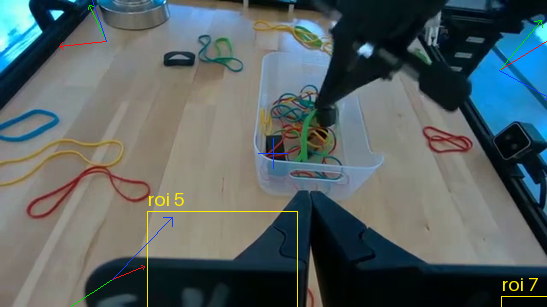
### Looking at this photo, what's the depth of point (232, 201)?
0.328 m

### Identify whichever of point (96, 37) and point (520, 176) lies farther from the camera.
point (96, 37)

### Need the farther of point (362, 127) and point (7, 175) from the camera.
point (362, 127)

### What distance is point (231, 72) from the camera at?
0.484 m

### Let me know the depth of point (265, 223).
0.316 m

